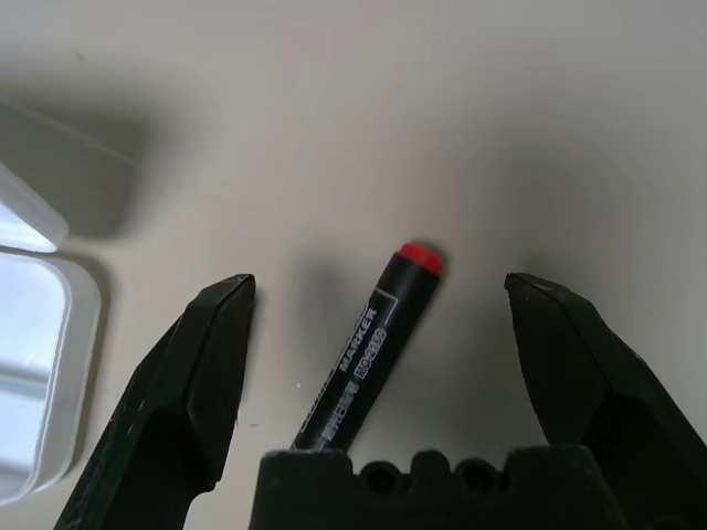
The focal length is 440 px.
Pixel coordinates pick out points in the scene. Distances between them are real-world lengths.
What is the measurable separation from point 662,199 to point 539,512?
0.120 metres

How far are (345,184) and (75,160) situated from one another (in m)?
0.105

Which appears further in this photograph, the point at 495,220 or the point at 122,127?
the point at 122,127

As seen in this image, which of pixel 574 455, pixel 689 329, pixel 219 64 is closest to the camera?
pixel 574 455

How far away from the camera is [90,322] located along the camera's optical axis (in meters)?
0.156

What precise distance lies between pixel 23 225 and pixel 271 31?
3.99 inches

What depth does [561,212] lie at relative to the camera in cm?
13.9

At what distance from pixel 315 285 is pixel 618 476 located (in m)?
0.097

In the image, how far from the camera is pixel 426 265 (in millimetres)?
139

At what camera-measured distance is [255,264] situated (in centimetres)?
15.1

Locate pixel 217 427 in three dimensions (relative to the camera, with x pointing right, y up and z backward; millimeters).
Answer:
(-26, -33, -88)

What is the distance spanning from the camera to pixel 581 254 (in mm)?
138

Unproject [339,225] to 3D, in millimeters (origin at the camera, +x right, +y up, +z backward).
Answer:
(-2, 13, -147)

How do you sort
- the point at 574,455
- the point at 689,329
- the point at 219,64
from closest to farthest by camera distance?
the point at 574,455
the point at 689,329
the point at 219,64

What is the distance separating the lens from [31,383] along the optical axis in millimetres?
153

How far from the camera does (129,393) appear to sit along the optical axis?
75 millimetres

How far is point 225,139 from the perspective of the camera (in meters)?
0.154

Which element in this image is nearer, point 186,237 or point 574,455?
point 574,455

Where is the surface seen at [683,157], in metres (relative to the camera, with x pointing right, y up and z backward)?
(0.105, 0.033, -0.135)

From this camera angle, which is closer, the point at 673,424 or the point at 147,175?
the point at 673,424

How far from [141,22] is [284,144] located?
0.073 meters

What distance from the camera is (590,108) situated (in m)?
0.139

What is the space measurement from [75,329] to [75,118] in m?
0.080
